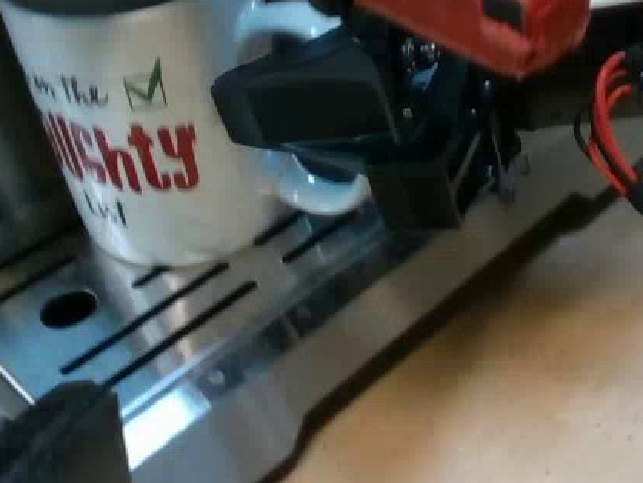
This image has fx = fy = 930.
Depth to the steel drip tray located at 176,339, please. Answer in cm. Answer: about 30.5 cm
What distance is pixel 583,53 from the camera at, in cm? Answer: about 24.5 cm
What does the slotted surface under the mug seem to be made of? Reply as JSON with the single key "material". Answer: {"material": "metal"}
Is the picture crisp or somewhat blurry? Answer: Somewhat blurry
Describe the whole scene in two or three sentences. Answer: A white mug with festive red and dark lettering stands on a slotted, shiny metal tray. A dark robotic gripper with a red part above it reaches in beside the mug's handle, and red and black wires show at the right. A tan surface fills the lower right.
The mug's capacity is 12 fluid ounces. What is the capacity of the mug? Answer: 12 fluid ounces
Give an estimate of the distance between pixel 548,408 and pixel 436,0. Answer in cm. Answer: about 19.9 cm
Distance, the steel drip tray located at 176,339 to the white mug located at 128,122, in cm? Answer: about 7.1 cm
